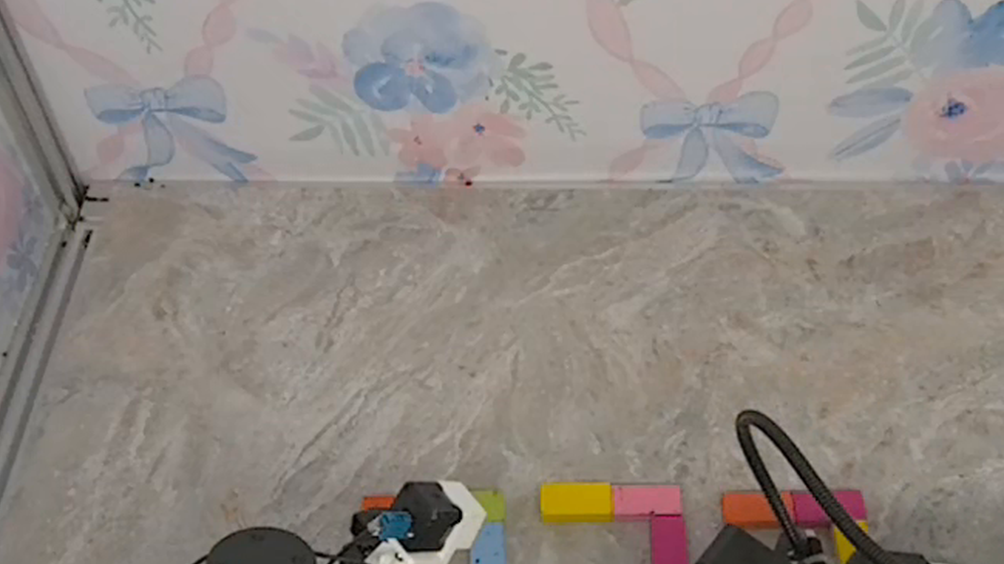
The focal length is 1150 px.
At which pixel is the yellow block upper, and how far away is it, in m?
(558, 502), 0.994 m
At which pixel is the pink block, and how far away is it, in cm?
(632, 501), 99.4 cm
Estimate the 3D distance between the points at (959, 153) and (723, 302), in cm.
32.9
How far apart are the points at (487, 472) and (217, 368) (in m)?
0.285
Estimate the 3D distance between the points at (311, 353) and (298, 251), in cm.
13.3
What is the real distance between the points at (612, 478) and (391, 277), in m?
0.318
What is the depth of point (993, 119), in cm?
121.3
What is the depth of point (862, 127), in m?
1.221
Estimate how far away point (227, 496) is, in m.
1.003
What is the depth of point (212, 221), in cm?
121.3
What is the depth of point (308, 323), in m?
1.129
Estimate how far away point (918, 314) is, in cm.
113.8
